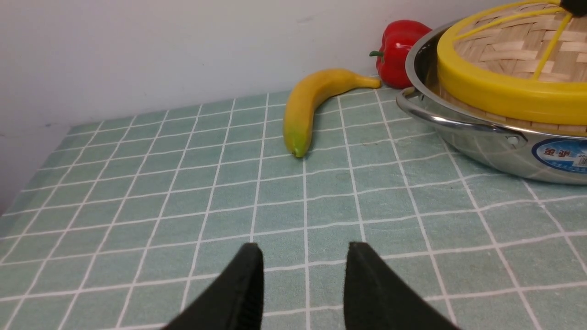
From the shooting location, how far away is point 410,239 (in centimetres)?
32.0

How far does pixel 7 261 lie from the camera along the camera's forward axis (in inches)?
14.53

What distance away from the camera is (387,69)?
50.0 cm

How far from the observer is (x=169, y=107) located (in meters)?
0.564

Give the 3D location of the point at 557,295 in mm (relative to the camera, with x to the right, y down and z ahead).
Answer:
(168, 81, 266)

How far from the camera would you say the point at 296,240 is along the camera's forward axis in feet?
1.104

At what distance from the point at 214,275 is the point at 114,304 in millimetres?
76

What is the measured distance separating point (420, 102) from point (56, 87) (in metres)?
0.452

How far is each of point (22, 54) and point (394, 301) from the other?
1.881 ft

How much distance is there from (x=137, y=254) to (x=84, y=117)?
0.297 m

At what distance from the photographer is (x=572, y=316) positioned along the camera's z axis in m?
0.254

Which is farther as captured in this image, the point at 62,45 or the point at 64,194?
the point at 62,45

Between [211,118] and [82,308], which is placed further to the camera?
[211,118]

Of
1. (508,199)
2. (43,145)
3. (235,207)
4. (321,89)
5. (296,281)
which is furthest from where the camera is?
(43,145)

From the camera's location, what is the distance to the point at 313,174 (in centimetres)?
40.1

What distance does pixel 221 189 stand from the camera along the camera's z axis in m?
0.404

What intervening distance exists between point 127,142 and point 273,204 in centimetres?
23.6

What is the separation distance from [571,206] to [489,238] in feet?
0.240

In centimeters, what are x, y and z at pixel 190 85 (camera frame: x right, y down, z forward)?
(-13.8, -11.2, 54.6)

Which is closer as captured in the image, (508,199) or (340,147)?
(508,199)

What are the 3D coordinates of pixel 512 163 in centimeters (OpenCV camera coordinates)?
(17.4, -0.5, 33.4)

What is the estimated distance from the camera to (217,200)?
0.393 meters

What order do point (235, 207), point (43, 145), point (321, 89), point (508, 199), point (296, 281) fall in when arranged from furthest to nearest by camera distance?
point (43, 145)
point (321, 89)
point (235, 207)
point (508, 199)
point (296, 281)
